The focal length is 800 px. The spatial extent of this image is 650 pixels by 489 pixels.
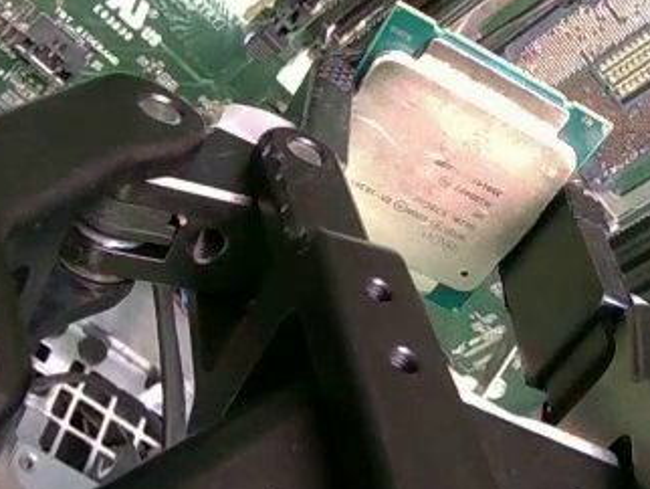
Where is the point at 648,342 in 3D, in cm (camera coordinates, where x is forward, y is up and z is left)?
(11.6, -1.5, -4.8)

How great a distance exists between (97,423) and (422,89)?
0.19 m

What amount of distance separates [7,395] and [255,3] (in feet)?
0.46

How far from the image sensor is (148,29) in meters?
0.20

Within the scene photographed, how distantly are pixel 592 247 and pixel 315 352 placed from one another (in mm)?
67

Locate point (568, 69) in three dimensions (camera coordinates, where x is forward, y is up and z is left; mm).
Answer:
(194, 44, -61)

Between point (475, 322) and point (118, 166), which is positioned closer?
point (118, 166)

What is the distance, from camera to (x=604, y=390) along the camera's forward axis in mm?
116

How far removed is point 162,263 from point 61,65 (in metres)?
0.11

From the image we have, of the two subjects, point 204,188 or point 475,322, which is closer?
point 204,188

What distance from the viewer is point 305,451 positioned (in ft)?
0.25

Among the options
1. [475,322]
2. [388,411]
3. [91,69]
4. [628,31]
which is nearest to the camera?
[388,411]

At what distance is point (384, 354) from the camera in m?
0.08

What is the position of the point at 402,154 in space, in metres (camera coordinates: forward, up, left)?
(0.146, 0.017, -0.014)

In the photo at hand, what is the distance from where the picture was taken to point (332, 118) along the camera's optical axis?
138mm

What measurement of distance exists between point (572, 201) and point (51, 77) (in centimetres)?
13.9

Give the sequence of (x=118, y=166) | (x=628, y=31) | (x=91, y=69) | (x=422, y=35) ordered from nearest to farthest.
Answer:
(x=118, y=166)
(x=422, y=35)
(x=628, y=31)
(x=91, y=69)

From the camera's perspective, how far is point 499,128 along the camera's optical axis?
14.2 centimetres

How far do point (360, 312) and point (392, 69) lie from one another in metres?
0.07

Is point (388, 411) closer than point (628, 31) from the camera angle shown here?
Yes

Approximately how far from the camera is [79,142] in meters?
0.10

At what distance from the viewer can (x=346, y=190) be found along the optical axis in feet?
0.37

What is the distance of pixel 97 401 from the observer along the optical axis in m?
0.28
